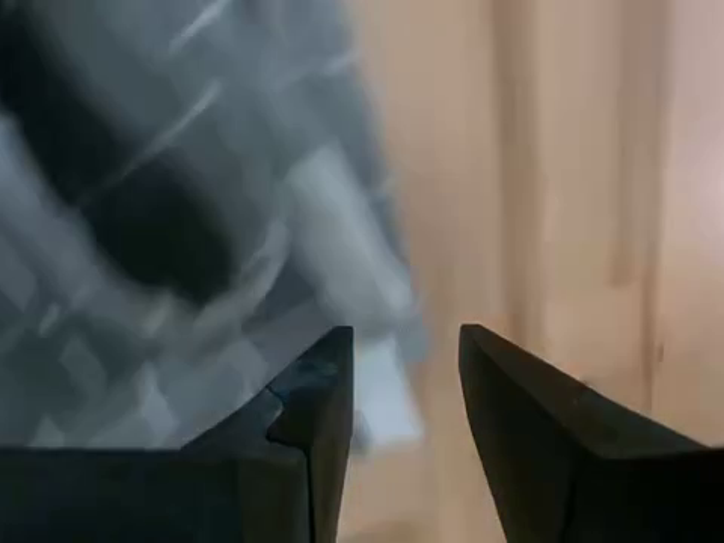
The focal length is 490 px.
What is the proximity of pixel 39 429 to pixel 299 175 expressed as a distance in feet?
0.369

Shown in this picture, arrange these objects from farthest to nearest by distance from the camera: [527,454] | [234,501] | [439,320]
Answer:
[439,320] > [527,454] > [234,501]

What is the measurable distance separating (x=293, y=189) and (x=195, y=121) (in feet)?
0.102

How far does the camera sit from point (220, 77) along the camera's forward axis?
127 millimetres

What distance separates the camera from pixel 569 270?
0.166m

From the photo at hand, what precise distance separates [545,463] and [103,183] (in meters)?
0.120

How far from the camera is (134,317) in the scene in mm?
150

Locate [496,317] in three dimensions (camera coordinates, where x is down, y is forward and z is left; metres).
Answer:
(0.015, 0.165, -0.045)

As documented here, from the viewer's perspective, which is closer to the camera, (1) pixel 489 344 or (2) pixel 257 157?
(1) pixel 489 344

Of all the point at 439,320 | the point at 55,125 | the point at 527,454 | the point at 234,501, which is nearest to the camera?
the point at 234,501

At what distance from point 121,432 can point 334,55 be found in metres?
0.134

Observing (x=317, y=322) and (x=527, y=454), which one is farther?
(x=317, y=322)

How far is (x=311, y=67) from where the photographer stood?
131 millimetres

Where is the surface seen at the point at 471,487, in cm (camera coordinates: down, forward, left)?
(8.1, 18.2, -4.1)

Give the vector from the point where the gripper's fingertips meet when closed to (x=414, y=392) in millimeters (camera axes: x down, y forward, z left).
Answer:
(22, 56, -8)

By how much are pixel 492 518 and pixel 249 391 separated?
0.107 meters

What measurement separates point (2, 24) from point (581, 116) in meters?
0.157

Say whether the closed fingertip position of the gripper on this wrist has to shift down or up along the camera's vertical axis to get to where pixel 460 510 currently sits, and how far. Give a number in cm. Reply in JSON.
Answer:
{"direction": "down", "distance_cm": 7.1}

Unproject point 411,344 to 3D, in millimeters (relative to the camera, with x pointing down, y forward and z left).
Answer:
(24, 160, -16)

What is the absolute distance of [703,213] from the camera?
0.563ft

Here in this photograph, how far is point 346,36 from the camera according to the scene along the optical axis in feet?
0.431

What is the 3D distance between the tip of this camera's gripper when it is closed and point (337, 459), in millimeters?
28

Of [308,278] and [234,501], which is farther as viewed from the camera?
[308,278]

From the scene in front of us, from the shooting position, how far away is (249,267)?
0.146 meters

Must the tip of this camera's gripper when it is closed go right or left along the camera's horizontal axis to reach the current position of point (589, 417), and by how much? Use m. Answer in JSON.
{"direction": "right", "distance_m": 0.022}

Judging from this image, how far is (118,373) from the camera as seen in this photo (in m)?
0.154

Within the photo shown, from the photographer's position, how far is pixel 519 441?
78 mm
